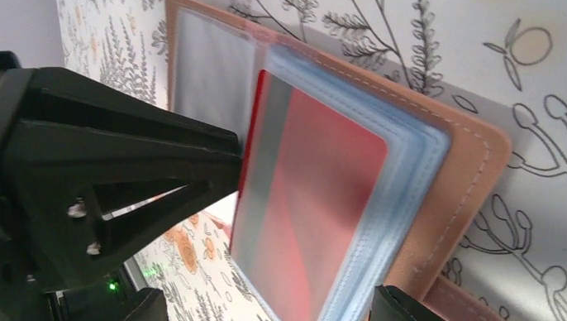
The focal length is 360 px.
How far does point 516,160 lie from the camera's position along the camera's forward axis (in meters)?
0.08

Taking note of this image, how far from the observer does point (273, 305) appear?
0.14 m

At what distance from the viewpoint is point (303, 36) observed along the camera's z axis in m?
0.12

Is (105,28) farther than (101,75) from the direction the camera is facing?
No

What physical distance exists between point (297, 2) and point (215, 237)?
133mm

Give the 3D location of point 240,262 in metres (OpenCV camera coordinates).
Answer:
(-0.020, 0.046, 0.157)

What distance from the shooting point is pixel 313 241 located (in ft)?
0.39

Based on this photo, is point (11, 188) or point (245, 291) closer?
point (11, 188)

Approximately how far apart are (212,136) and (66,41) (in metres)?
0.41

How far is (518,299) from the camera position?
0.08 metres

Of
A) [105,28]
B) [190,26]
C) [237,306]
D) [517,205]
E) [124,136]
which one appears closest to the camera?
[517,205]

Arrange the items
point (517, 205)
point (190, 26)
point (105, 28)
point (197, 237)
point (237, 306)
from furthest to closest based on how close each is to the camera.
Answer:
point (105, 28) > point (197, 237) > point (237, 306) > point (190, 26) > point (517, 205)

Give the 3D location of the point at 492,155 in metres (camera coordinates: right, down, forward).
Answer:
(0.045, -0.001, 0.079)

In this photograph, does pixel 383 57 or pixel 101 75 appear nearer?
pixel 383 57

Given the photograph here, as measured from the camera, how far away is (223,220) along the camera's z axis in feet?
0.62

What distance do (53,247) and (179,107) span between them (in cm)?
9.3

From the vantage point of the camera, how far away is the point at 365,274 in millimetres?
105

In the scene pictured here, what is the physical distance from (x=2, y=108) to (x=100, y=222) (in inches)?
1.97

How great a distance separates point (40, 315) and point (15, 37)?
0.37 meters

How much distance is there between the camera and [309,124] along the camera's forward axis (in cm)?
11.2

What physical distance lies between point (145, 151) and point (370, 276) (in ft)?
0.27

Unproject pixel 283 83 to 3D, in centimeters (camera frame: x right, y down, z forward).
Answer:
(0.0, -2.5, 11.8)

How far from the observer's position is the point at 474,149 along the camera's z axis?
8.1 cm
